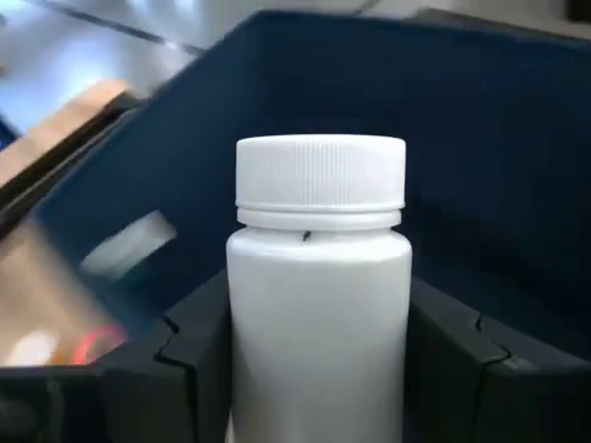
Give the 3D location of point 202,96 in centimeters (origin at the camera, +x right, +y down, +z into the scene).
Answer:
(-7.4, -10.0, 31.6)

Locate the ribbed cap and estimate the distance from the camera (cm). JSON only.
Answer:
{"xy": [320, 179], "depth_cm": 7.1}

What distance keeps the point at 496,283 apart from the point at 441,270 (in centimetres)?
5.2

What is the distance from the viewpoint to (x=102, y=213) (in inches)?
10.41

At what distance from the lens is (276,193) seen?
2.89 inches

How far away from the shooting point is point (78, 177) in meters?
0.25

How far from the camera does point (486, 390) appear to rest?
6.3 centimetres

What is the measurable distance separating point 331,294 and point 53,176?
66.8 centimetres

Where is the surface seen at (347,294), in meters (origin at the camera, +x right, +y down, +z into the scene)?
(0.009, 0.013, 0.072)

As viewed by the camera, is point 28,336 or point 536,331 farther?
point 28,336

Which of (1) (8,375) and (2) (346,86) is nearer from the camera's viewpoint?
(1) (8,375)

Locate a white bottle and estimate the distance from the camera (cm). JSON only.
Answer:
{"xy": [320, 283], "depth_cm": 7.1}

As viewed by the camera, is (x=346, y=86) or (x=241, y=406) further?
(x=346, y=86)

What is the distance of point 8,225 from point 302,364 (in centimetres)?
64.2

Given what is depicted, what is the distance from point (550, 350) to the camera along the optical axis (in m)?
0.07

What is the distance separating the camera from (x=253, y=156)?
0.251 feet

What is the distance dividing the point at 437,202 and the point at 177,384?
1.183 ft

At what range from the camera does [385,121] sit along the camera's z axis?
0.35 meters

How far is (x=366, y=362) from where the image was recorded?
2.94 inches
